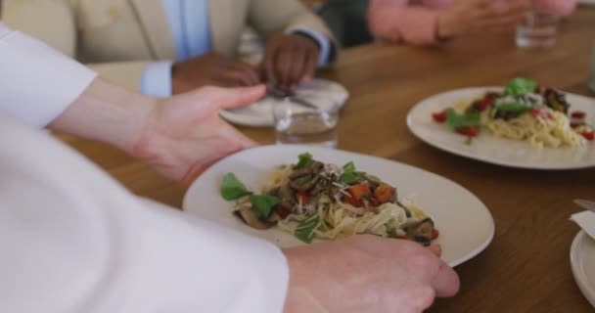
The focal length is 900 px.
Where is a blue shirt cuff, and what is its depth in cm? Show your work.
Pixel: (320, 42)
Edge pixels: (301, 27), (330, 60)
Apparent size = √((330 − 301)² + (60 − 27)²) = 44 px
True size ≈ 7.0 cm
Depth = focal length × true size ÷ apparent size = 900 × 7.0 ÷ 44 = 143.2 cm
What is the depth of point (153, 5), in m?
1.519
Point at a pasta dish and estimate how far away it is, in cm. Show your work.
Pixel: (329, 204)
Edge pixels: (221, 189), (431, 218)
Apparent size = √((431 − 221)² + (218 − 189)²) = 212 px
True size ≈ 20.7 cm
Depth = focal length × true size ÷ apparent size = 900 × 20.7 ÷ 212 = 87.9 cm
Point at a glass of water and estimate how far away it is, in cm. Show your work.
Pixel: (305, 123)
Edge pixels: (274, 118), (336, 128)
Apparent size = √((336 − 274)² + (128 − 118)²) = 63 px
True size ≈ 7.4 cm
Depth = focal length × true size ÷ apparent size = 900 × 7.4 ÷ 63 = 105.7 cm
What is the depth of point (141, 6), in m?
1.507
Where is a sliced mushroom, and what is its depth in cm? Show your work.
Pixel: (251, 218)
Edge pixels: (237, 209), (270, 227)
Apparent size = √((270 − 237)² + (227 − 209)²) = 38 px
True size ≈ 3.7 cm
Depth = focal length × true size ÷ apparent size = 900 × 3.7 ÷ 38 = 87.6 cm
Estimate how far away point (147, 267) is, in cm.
65.4
